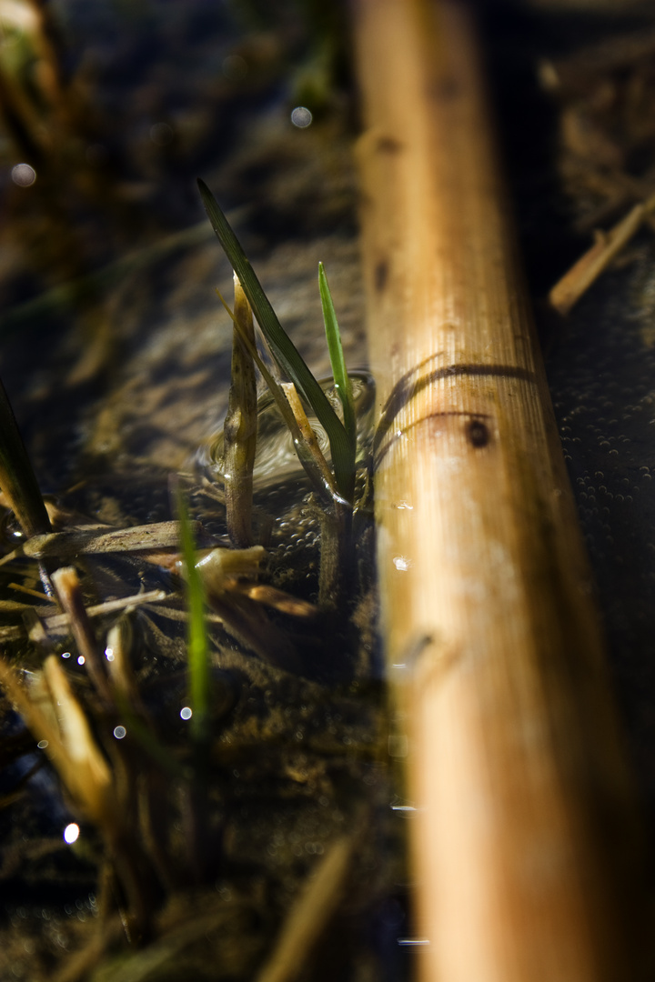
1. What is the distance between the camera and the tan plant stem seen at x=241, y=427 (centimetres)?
7.7 centimetres.
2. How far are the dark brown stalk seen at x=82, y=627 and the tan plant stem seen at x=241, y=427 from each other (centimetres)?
2.3 centimetres.
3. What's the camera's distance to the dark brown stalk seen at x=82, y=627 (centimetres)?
7.4 centimetres.
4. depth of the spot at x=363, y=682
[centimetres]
7.1 centimetres.
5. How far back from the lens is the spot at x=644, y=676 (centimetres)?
6.8 centimetres.
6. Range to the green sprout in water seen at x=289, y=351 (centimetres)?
7.4 centimetres.
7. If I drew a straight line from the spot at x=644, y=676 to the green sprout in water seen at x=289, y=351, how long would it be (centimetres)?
4.1 centimetres.
